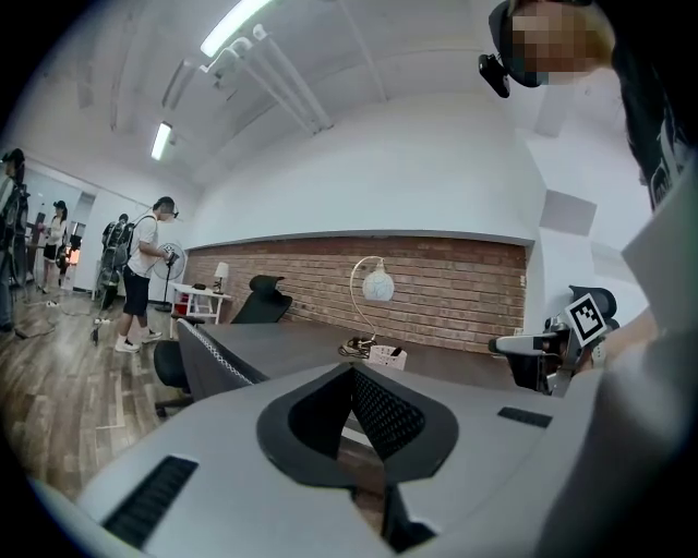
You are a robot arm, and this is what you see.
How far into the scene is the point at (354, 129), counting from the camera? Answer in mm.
1315 mm
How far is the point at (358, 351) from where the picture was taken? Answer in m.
0.605 m
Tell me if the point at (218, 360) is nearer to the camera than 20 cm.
nope
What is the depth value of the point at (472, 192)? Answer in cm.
81.6 cm
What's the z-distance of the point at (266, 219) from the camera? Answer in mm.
1549 mm
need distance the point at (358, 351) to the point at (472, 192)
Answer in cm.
111.9 cm
